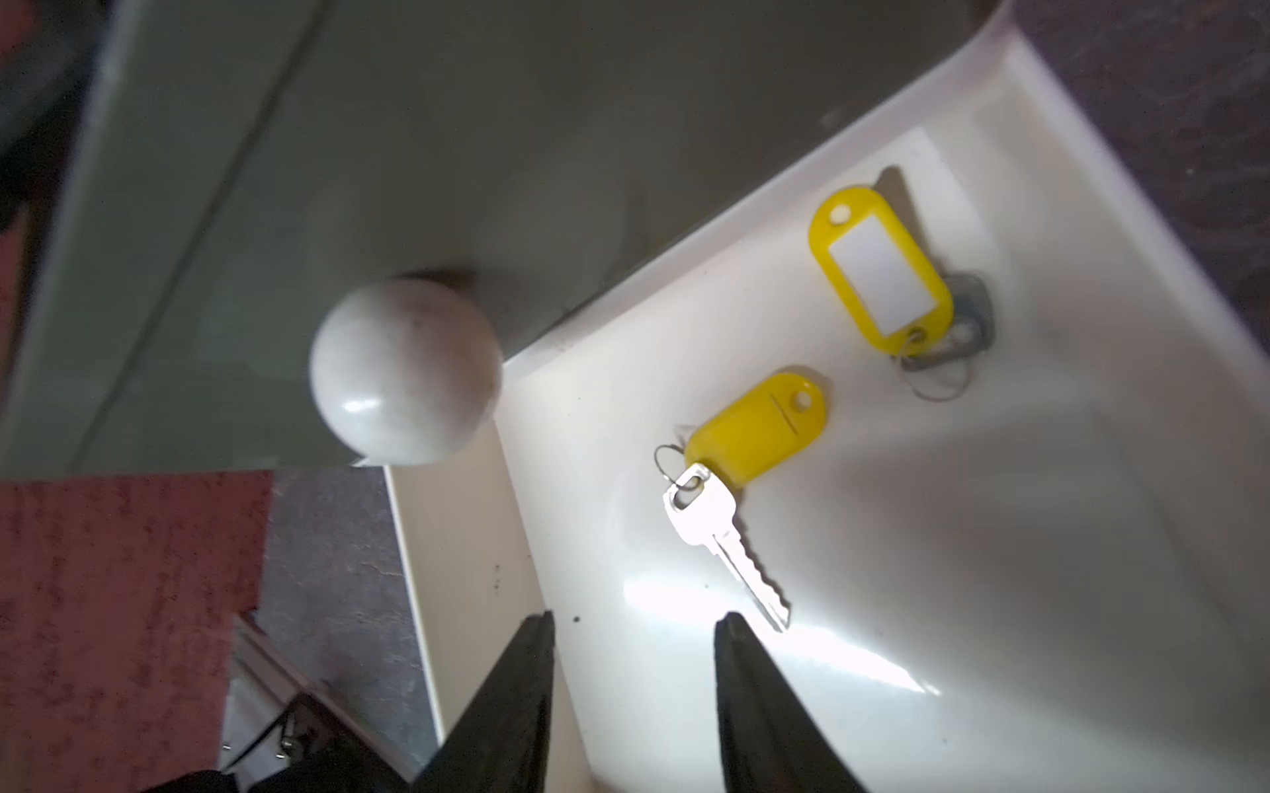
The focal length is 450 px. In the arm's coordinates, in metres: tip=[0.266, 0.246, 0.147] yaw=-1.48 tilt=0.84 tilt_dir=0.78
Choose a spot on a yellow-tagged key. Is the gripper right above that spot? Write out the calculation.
Yellow-tagged key: at (764, 427)
Where the gripper would land: (738, 580)
Offset right in the image ~ 0.012 m
Offset up in the image ~ 0.046 m
Image right, in the arm's axes = (cos(yaw), sin(yaw)) = (cos(-1.48), sin(-1.48)) = (0.091, -0.996)
Image up, in the arm's axes = (-sin(yaw), cos(yaw)) = (0.996, 0.091)
Move = offset right * image right + offset up * image up = 0.012 * (0.091, -0.996) + 0.046 * (0.996, 0.091) = (0.047, -0.008) m
Goal = tip + move = (0.266, 0.246) + (0.047, -0.008) = (0.313, 0.238) m
Length of the move = sqrt(0.047**2 + (-0.008)**2) = 0.048 m
Lined up (within 0.02 m)? 0.048 >= 0.02, so no
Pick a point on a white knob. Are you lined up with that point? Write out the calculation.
White knob: at (407, 356)
Where the gripper would land: (738, 580)
Offset right in the image ~ -0.006 m
Offset up in the image ~ 0.050 m
Image right, in the arm's axes = (cos(yaw), sin(yaw)) = (cos(-1.48), sin(-1.48)) = (0.091, -0.996)
Image up, in the arm's axes = (-sin(yaw), cos(yaw)) = (0.996, 0.091)
Move = offset right * image right + offset up * image up = -0.006 * (0.091, -0.996) + 0.050 * (0.996, 0.091) = (0.049, 0.011) m
Goal = tip + move = (0.266, 0.246) + (0.049, 0.011) = (0.315, 0.257) m
Length of the move = sqrt(0.049**2 + 0.011**2) = 0.050 m
Lined up (within 0.02 m)? 0.050 >= 0.02, so no
